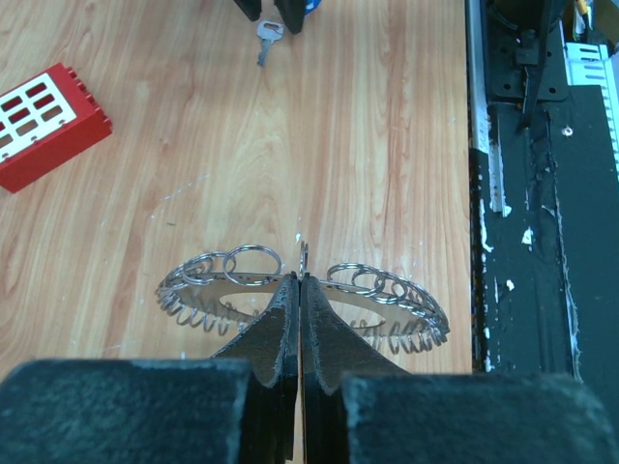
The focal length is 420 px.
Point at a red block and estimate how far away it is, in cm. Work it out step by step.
Pixel: (44, 121)
Edges: (12, 89), (58, 165)
Size in the image = sqrt((58 - 12)^2 + (165 - 89)^2) = 89 px
True size ≈ 7.0 cm
Depth = focal length * true size / size in the image = 420 * 7.0 / 89 = 33.0 cm
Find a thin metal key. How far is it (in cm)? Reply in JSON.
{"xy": [270, 29], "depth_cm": 39.9}
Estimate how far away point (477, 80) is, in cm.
38.3
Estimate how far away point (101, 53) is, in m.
0.392
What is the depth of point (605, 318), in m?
0.311
